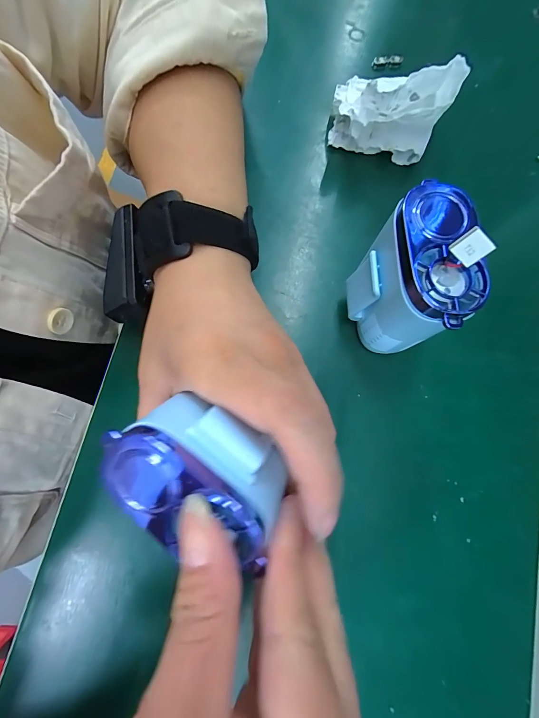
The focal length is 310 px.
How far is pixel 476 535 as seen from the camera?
194 mm

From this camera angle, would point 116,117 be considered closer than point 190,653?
No

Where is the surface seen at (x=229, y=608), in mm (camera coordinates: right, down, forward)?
(-12, 74, 93)

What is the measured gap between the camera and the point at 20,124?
0.521ft

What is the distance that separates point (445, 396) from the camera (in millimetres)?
211

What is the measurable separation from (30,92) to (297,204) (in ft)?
0.536

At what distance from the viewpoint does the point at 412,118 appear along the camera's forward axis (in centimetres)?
20.8

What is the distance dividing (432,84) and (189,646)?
0.301m

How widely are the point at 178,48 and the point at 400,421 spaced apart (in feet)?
0.826

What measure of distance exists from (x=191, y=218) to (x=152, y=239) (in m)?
0.022

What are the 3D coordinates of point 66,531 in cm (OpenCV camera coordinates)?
(-12.7, 10.7, 19.4)

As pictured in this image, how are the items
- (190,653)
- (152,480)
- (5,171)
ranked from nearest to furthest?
(190,653), (152,480), (5,171)

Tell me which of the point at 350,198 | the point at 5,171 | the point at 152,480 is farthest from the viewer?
the point at 350,198

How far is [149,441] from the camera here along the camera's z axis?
11.0 centimetres

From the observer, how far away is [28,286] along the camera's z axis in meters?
0.159

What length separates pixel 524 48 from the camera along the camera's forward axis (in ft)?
0.928

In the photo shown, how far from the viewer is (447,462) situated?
0.203 meters

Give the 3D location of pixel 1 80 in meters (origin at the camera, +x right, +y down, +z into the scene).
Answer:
(-0.125, -0.129, 0.144)

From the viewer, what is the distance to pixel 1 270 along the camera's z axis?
14.9cm

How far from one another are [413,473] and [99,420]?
216 millimetres

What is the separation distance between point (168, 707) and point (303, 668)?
0.117 ft

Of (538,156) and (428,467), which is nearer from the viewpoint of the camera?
(428,467)
